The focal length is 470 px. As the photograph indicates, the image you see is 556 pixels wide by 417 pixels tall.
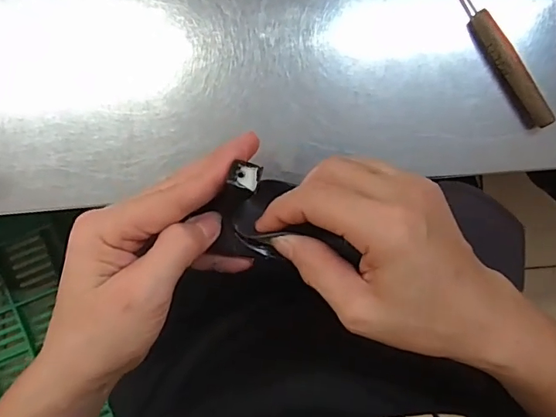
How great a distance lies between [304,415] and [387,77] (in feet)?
0.804

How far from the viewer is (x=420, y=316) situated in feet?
0.695

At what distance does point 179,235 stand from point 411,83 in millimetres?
220

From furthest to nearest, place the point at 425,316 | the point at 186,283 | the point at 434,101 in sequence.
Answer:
the point at 186,283, the point at 434,101, the point at 425,316

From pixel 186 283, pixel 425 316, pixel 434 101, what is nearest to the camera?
pixel 425 316

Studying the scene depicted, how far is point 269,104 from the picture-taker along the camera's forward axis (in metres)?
0.362

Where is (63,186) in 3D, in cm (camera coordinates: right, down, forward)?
(-16.5, -1.8, 37.9)

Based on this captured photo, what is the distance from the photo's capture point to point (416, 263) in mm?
208

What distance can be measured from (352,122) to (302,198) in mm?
149

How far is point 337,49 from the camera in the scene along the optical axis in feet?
1.165

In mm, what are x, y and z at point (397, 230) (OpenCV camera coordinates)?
(53, 10, 206)

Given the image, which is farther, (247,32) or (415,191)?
(247,32)

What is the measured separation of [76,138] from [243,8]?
0.535 ft

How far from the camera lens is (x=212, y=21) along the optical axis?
360 millimetres

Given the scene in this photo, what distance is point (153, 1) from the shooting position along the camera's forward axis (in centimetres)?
36.3

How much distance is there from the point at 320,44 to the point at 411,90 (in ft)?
0.259

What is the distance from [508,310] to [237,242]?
5.83 inches

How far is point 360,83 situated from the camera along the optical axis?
0.356m

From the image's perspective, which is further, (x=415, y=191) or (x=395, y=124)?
(x=395, y=124)

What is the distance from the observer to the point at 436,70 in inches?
13.87

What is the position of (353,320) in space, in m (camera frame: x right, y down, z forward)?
(0.037, 0.054, 0.229)

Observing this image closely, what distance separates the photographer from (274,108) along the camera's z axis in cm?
36.2

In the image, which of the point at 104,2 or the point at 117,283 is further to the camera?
the point at 104,2
